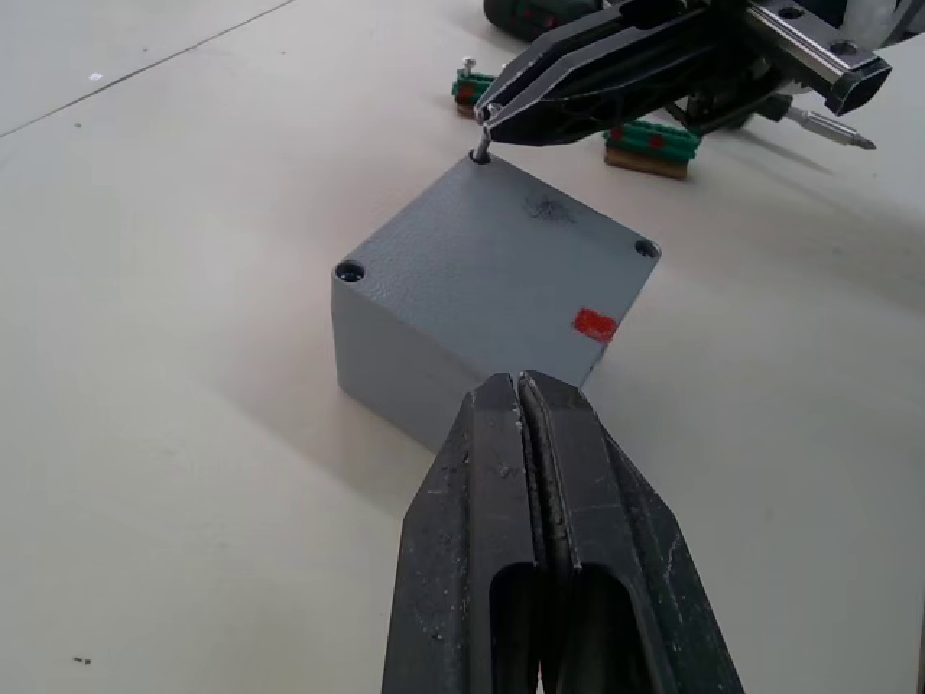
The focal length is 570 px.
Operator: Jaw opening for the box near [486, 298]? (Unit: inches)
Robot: 2.8 in.
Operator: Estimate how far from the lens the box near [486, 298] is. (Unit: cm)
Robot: 15.6 cm.
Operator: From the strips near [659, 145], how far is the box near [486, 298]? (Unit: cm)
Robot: 18.2 cm.
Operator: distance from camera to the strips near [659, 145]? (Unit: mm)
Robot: 285 mm.
